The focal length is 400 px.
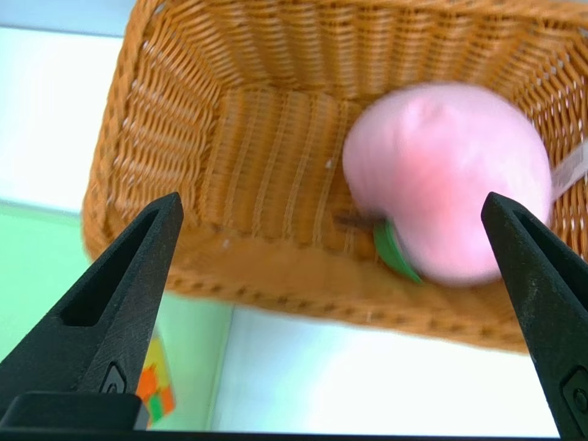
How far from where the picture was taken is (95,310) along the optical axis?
0.08 metres

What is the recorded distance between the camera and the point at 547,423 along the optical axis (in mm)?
268

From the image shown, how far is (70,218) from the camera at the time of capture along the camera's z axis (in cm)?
33.6

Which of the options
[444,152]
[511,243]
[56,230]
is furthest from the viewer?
[56,230]

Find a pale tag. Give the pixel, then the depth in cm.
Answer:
(575, 166), 22.5 cm

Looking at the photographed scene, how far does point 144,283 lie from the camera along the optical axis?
0.09m

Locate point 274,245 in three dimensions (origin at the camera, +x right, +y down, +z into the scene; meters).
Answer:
(-0.015, 0.019, 0.294)

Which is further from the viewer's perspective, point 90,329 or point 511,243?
point 511,243

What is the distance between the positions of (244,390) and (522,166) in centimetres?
24.0

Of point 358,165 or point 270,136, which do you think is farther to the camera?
point 270,136

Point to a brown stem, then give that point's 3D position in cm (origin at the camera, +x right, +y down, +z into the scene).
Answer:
(354, 220), at (4.6, 0.0, 29.8)

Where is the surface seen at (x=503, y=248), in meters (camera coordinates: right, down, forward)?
(0.056, 0.007, 0.106)

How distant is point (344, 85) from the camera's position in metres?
0.31

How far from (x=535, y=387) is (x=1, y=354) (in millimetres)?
413

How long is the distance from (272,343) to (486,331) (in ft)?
0.51

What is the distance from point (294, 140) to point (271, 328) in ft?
0.48

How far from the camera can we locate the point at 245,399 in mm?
296

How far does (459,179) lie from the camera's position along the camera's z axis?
216mm

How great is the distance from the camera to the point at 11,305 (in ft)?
1.09
